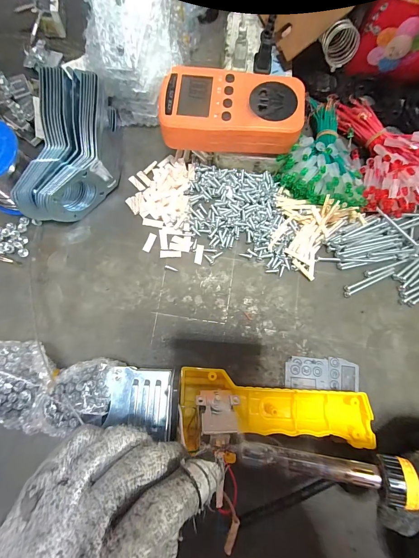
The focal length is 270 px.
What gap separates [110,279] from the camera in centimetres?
26.8

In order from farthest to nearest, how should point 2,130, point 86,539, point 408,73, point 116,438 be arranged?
1. point 408,73
2. point 2,130
3. point 116,438
4. point 86,539

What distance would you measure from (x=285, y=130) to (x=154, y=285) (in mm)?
185

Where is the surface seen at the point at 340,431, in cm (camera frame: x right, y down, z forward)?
(11.1, 12.9, 22.7)

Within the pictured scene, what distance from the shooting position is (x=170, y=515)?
0.12m

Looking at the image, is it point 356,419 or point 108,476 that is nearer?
point 108,476

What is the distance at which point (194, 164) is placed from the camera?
29.0cm

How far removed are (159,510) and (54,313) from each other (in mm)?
200

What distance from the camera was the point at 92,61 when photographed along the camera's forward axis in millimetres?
249

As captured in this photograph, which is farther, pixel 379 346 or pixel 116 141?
pixel 116 141

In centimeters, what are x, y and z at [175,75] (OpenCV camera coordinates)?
(-3.1, -18.6, 24.4)

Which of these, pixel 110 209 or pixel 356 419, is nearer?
pixel 356 419

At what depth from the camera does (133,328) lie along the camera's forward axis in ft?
0.84

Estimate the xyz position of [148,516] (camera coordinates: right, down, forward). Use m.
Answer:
(-0.027, 0.103, 0.117)

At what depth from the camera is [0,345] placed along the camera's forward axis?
209mm

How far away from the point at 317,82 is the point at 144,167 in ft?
0.74

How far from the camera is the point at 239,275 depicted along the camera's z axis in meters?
0.27

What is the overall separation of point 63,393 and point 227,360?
0.14 meters

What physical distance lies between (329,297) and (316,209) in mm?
90

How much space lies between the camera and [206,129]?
0.24 m

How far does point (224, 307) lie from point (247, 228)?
0.281 feet

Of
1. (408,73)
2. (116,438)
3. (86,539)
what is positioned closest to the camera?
(86,539)

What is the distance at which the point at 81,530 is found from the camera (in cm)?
11.6
